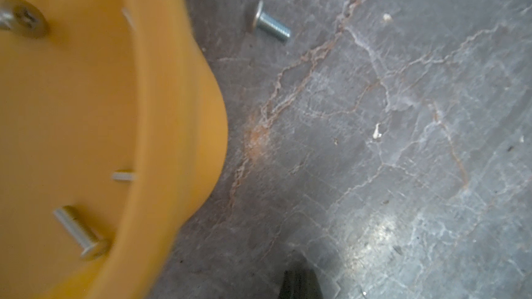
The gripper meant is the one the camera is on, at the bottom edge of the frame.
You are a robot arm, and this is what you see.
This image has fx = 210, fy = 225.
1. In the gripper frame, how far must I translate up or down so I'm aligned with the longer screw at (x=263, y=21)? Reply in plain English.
The TCP, moving up or down in the tool frame to center on the longer screw at (x=263, y=21), needs to go 10 cm up.
